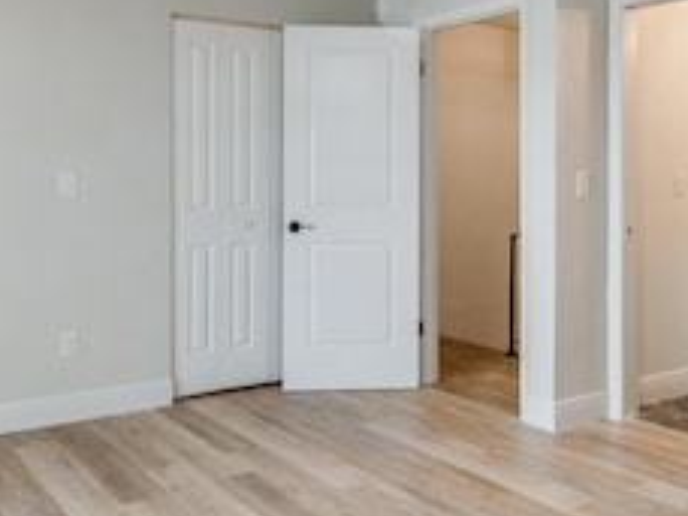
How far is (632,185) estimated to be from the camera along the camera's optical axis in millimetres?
3912

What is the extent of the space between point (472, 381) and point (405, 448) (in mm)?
1275

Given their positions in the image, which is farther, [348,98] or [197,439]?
[348,98]

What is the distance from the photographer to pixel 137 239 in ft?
13.7

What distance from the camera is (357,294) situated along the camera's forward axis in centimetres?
457

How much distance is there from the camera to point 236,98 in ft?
14.6

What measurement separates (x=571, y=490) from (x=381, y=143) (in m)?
2.18

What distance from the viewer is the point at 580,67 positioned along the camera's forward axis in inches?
149

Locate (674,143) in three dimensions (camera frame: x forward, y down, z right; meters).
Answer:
(4.25, -0.64, 1.80)

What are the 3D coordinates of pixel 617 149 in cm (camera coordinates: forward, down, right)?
(386, -55, 135)

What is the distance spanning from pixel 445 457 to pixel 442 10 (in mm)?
2385

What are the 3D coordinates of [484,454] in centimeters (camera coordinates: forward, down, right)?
(354, 83, 62)

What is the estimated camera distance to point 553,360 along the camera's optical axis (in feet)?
12.6

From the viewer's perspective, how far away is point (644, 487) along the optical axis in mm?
3146

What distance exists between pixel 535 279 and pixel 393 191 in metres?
1.03

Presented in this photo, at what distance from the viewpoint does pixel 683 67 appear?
4262 mm

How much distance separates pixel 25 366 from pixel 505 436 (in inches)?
90.5

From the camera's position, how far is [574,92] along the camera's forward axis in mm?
3768

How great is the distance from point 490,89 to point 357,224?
2040 millimetres
